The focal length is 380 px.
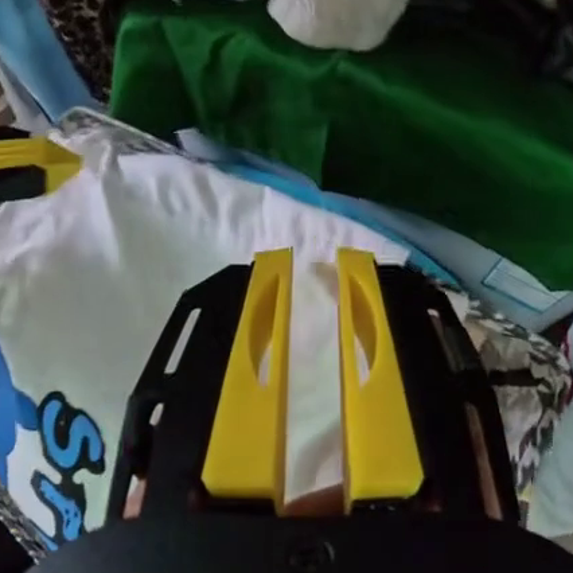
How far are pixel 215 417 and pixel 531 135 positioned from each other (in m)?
0.234

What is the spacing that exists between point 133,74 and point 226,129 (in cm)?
12.8

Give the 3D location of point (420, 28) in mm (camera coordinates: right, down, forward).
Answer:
(93, -184, 219)

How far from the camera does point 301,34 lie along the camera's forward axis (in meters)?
0.187

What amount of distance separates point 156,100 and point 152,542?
426 mm

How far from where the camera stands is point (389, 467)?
6.2 centimetres

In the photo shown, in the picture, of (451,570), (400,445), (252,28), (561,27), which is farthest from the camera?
(252,28)

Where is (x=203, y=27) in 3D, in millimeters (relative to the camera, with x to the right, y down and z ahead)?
(-75, -220, 273)

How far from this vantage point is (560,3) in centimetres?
15.5

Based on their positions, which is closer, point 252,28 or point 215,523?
point 215,523

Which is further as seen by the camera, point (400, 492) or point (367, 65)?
point (367, 65)

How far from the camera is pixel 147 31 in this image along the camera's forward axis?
12.13 inches

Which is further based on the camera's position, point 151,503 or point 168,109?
point 168,109

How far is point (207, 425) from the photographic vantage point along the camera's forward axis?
0.233ft

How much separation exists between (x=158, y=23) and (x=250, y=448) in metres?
0.382

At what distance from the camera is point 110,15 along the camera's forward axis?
0.407 m

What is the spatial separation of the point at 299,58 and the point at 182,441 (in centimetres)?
26.6

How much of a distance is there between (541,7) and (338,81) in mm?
151

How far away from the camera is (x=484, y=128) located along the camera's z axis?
201mm

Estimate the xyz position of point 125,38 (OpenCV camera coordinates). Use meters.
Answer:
(-0.175, -0.256, 0.325)

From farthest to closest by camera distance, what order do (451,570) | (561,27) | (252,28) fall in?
1. (252,28)
2. (561,27)
3. (451,570)

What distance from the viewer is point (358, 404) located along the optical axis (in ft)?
0.239

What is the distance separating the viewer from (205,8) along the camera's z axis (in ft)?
0.897
